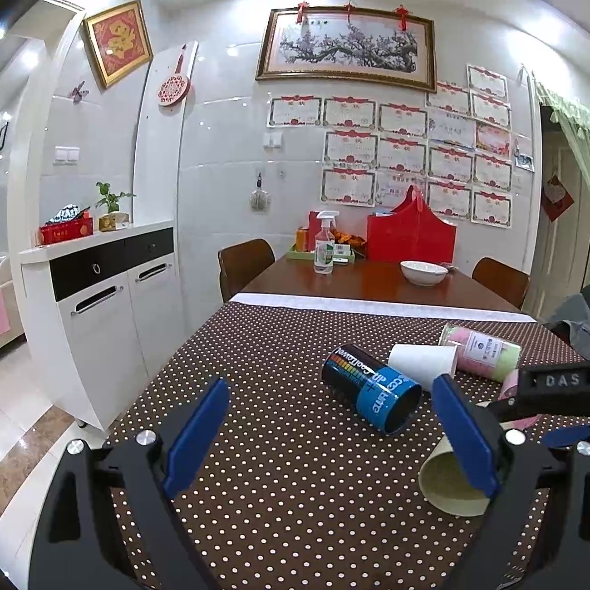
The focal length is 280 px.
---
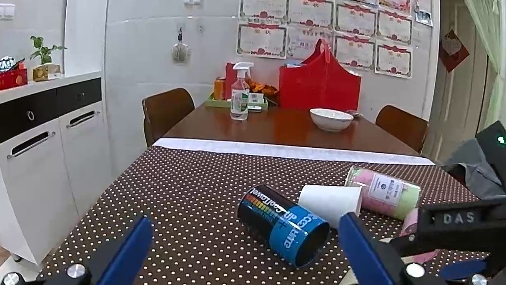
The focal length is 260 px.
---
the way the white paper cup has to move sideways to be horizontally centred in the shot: left.
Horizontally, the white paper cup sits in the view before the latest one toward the right.
